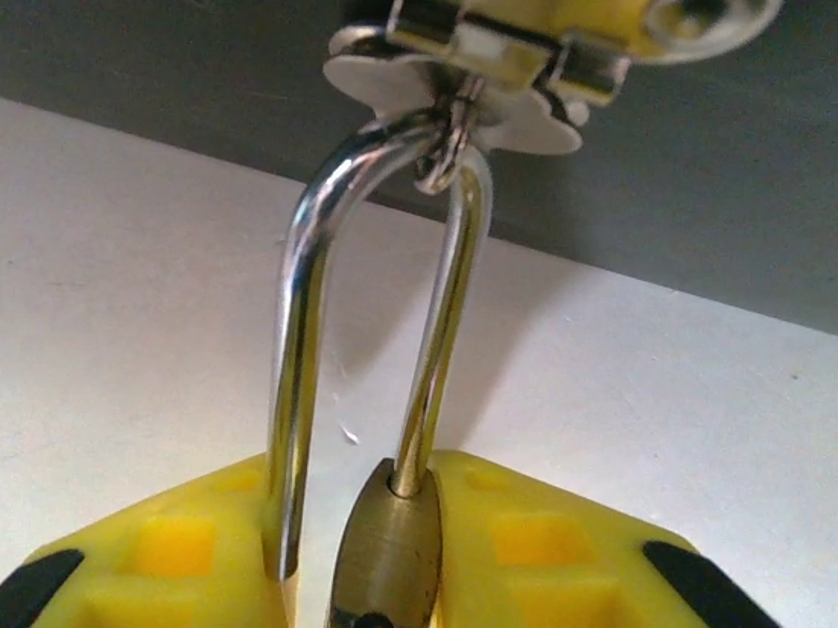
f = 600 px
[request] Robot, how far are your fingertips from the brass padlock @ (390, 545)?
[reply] approx. 0.6 inches
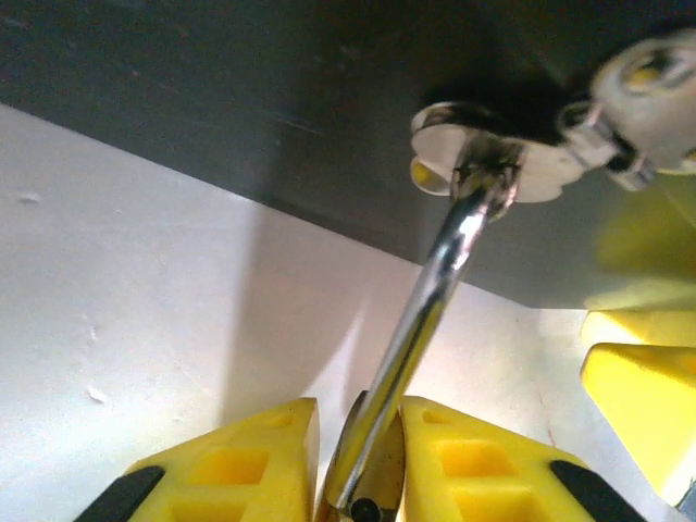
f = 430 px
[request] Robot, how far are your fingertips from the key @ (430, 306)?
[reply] approx. 1.8 inches
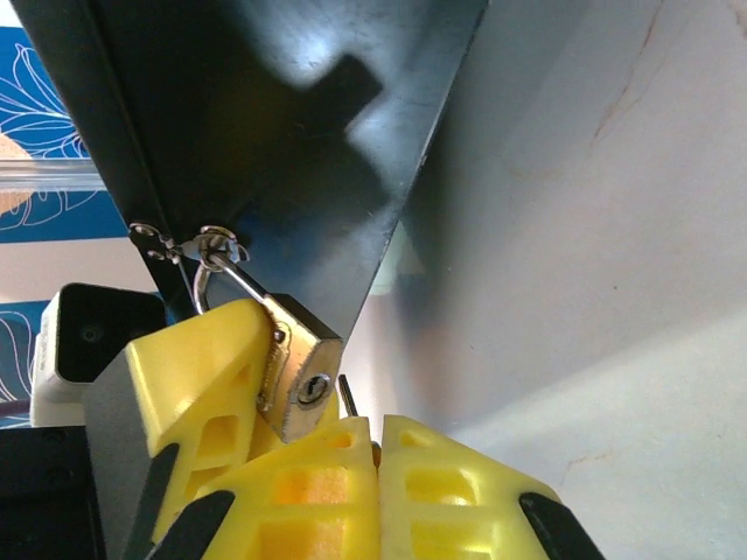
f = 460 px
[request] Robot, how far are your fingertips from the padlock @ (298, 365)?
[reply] approx. 1.1 inches
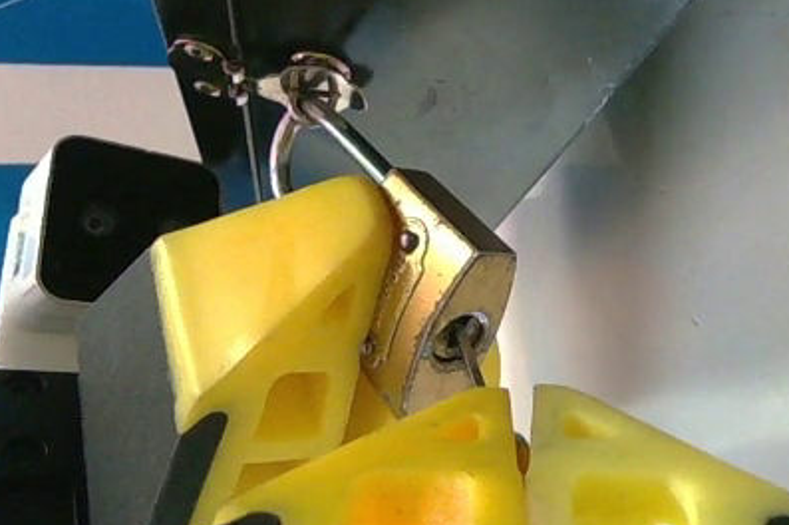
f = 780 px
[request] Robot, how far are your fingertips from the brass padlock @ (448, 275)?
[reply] approx. 1.0 inches
